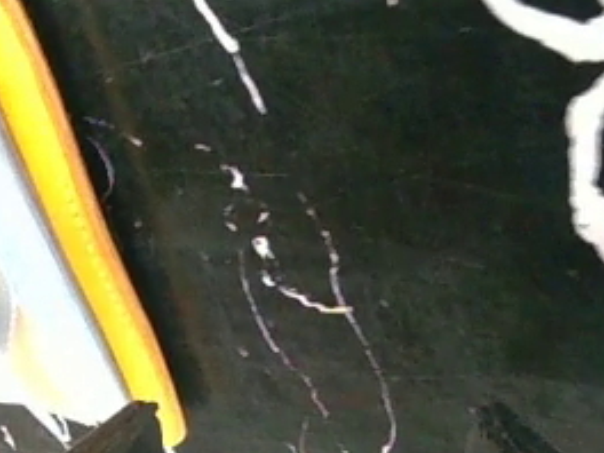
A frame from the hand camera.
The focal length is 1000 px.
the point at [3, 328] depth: 19.9 cm
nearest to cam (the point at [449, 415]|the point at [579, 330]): the point at [579, 330]
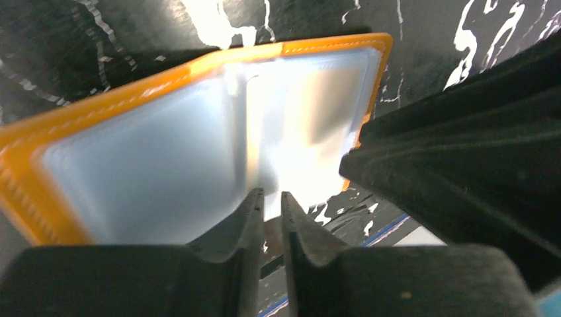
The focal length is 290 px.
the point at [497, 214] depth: 9.3 cm
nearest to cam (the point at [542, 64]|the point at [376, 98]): the point at [542, 64]
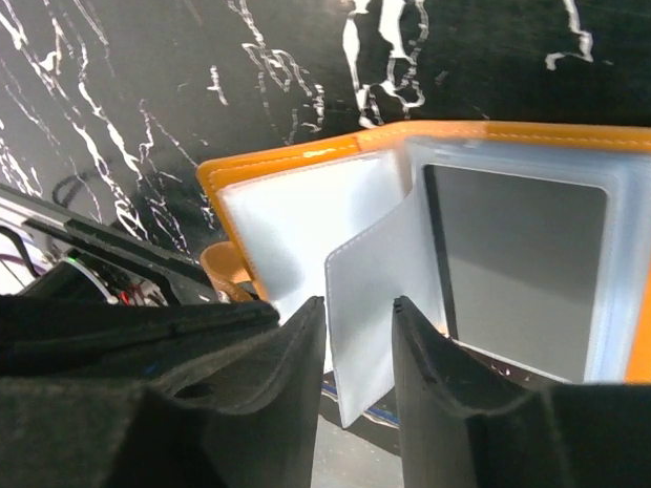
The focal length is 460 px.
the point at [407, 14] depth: 12.3 cm
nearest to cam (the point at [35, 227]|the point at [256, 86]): the point at [256, 86]
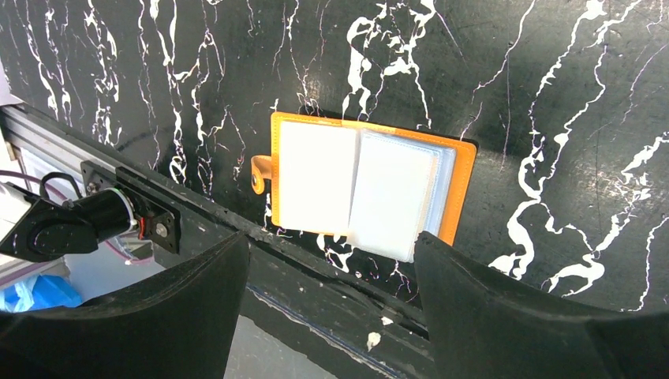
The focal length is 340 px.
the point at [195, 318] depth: 9.0 cm
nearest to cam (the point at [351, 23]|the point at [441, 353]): the point at [441, 353]
